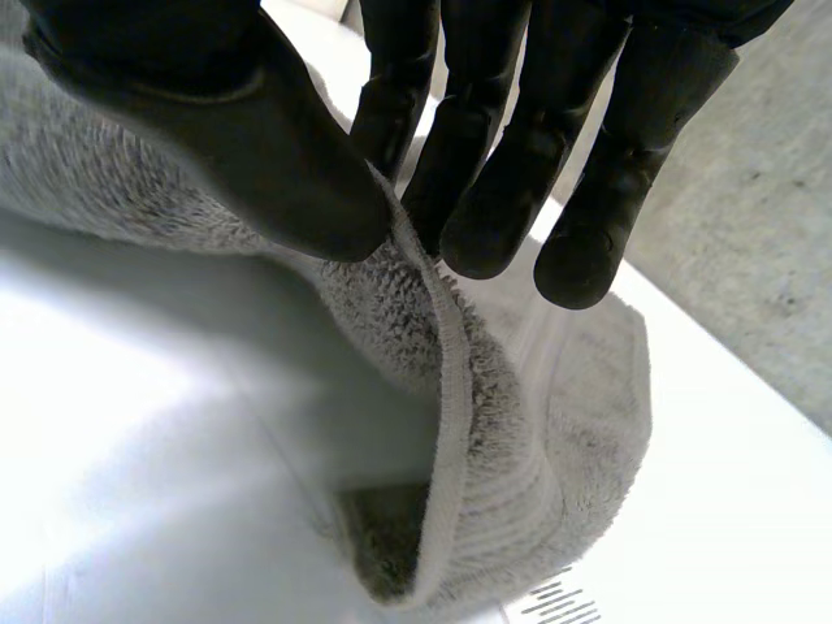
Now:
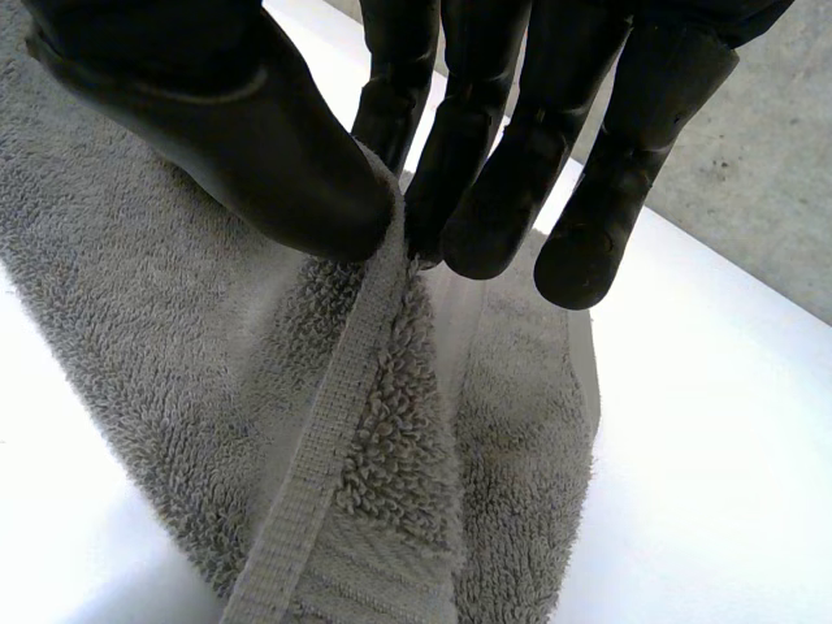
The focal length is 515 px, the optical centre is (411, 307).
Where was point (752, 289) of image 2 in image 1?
[809, 435]
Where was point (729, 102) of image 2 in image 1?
[804, 240]
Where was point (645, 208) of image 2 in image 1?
[701, 329]
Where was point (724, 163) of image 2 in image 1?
[791, 299]
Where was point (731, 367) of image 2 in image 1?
[801, 533]
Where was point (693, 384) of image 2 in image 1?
[766, 551]
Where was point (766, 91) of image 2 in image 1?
out of view
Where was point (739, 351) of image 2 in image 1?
[806, 513]
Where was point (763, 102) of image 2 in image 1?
out of view
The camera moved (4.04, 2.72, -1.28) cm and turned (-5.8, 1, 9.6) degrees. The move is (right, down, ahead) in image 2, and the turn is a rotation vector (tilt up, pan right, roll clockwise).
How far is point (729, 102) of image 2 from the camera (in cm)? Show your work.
Same point in image 1: (804, 240)
Lens distortion: small
Without the rotation = (804, 240) rotated by (5.8, -1, -9.6) degrees = (778, 122)
Shift in x = 778 - 729 = 49 px
Pixels from centre = 778 - 411 = 367 px
Depth = (focal length × move right - pixels from centre × move ahead) / shift = (515 × 4.04 - 367 × (-1.28)) / 49 = (2080.6 - (-469.76)) / 49 = 2550.36 / 49 = 52.0 cm
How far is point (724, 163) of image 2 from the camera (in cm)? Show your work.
Same point in image 1: (791, 299)
Lens distortion: small
Without the rotation = (791, 299) rotated by (5.8, -1, -9.6) degrees = (771, 184)
Shift in x = 771 - 724 = 47 px
Pixels from centre = 771 - 411 = 360 px
Depth = (focal length × move right - pixels from centre × move ahead) / shift = (515 × 4.04 - 360 × (-1.28)) / 47 = (2080.6 - (-460.8)) / 47 = 2541.4 / 47 = 54.1 cm
